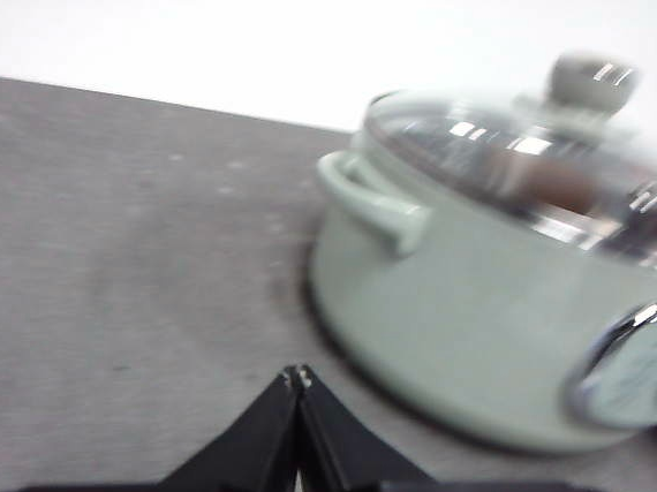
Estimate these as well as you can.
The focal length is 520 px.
The steamer near 460,334 — how far ahead of the fingertips along the approach axis? Answer in a sentence. That'd be 11.9 cm.
Left or right of the claw is the steamer near 460,334? Tell me briefly. The steamer near 460,334? right.
